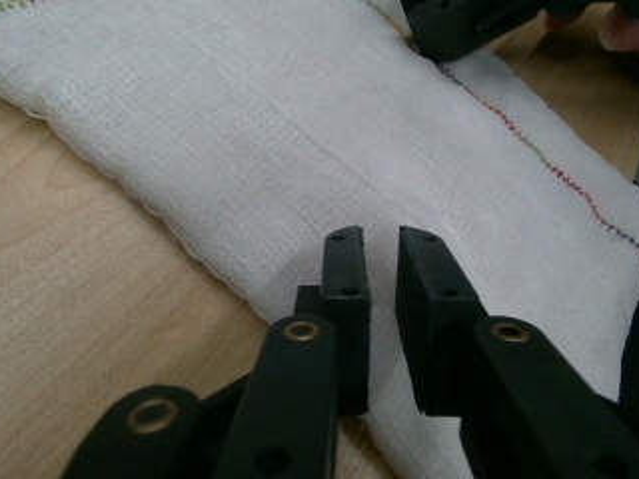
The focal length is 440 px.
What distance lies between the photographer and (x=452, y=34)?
0.469ft

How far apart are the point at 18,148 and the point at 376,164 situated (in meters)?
0.09

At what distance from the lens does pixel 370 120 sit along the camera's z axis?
0.12 metres

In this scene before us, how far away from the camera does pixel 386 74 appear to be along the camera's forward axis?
5.25 inches

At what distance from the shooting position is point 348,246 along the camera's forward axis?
85mm

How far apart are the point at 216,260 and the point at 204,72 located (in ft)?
0.18

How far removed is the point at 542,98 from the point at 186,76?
13.9 cm

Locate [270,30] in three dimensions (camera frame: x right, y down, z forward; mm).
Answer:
(-15, -65, 134)

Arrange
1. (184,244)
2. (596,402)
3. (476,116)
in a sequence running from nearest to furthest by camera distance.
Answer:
1. (596,402)
2. (184,244)
3. (476,116)

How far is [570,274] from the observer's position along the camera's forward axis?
0.12 metres

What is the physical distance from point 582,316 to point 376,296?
0.197ft

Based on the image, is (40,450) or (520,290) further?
(520,290)

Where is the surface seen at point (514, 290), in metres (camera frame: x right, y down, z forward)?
(0.049, 0.013, 0.108)

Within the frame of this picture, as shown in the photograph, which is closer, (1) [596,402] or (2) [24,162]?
(1) [596,402]

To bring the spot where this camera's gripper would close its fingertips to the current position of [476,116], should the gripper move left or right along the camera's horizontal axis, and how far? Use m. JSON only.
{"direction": "right", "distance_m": 0.036}

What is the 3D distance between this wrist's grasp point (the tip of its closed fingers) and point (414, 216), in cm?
1.7

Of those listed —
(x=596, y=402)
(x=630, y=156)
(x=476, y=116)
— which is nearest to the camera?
(x=596, y=402)

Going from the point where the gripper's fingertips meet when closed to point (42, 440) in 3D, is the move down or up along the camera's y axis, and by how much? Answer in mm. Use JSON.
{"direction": "down", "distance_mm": 32}

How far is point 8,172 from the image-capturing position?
0.11m

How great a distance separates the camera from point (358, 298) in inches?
2.75

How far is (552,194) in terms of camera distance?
0.13 meters

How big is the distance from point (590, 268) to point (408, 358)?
0.247 feet

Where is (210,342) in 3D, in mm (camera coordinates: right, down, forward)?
(-25, 24, 103)

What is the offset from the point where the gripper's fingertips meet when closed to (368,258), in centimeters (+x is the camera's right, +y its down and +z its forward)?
(-0.3, -0.3, -1.3)

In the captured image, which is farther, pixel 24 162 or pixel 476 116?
pixel 476 116

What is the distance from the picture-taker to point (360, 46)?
14.1cm

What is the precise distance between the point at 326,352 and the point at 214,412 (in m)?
0.02
